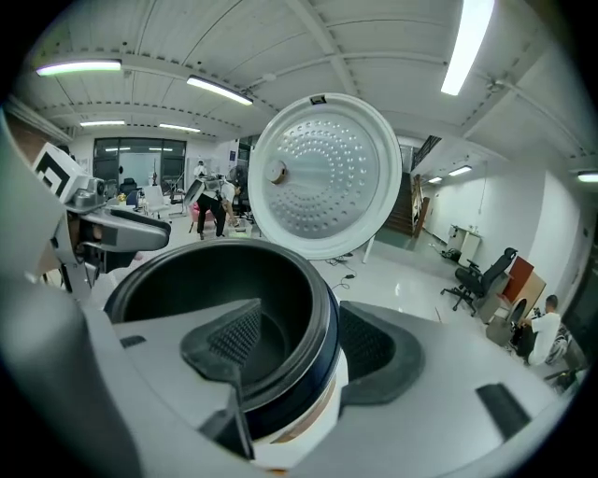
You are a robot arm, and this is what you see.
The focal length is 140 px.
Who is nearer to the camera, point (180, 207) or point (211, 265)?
point (211, 265)
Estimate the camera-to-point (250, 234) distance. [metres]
2.45 m
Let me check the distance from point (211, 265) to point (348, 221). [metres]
0.20 m
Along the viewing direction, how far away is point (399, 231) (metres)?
3.95 m
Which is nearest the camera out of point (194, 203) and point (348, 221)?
point (348, 221)
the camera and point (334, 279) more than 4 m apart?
no
